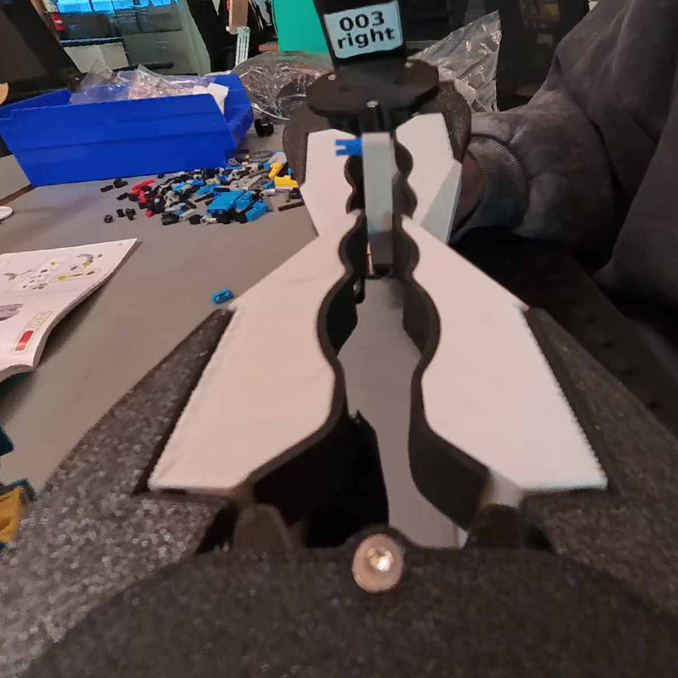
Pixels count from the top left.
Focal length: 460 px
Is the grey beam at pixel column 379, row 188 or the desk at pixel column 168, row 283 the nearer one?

the grey beam

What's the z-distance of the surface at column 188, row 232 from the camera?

47.0 cm

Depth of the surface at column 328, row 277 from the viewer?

10.4 cm

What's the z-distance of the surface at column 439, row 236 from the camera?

17.5 cm

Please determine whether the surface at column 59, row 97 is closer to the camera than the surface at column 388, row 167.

nope

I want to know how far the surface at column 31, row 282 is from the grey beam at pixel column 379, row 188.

38.0 cm

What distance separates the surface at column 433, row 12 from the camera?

291.1 cm

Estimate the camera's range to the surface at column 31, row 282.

40.7 cm

